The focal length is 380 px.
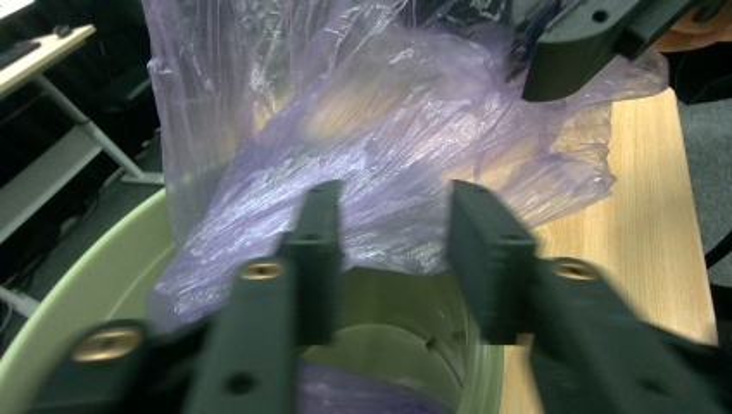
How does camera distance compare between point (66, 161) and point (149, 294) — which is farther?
point (66, 161)

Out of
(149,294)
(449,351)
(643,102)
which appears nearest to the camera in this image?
(149,294)

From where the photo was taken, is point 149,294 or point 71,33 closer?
point 149,294

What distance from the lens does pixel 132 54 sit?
2.046 metres

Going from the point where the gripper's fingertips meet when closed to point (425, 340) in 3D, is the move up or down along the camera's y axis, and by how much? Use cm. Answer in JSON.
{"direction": "down", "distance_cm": 10.2}

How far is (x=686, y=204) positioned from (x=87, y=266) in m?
0.446

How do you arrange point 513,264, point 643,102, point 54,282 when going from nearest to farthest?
point 513,264 < point 643,102 < point 54,282

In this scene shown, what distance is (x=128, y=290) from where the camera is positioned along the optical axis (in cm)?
21.5

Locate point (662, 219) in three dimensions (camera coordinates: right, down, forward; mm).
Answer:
(255, 11, 319)

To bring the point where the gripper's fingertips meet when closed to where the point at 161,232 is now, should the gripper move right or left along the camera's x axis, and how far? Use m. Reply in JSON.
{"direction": "left", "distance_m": 0.133}

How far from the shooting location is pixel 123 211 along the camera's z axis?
1.821 metres

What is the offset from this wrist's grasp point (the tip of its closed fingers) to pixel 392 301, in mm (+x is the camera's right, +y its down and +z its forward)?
(13, 71, 200)

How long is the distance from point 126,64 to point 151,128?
352 mm

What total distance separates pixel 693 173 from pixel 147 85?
2032 millimetres

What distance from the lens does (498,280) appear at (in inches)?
2.98

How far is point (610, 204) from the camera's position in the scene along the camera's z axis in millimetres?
343

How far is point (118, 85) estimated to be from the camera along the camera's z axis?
5.764 feet

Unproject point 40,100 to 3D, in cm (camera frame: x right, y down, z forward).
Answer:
(-146.3, -47.9, 167.0)

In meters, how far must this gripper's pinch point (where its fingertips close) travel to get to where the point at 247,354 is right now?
0.068

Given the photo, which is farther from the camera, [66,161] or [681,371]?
[66,161]

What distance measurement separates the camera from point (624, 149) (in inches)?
14.87

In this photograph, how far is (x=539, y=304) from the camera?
0.070 metres

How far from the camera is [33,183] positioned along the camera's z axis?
5.274 feet

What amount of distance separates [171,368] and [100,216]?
220.0 centimetres

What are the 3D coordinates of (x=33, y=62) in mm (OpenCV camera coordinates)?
(-1139, -495, 1276)

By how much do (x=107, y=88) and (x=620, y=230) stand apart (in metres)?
2.140

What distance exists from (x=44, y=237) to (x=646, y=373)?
2.329 meters
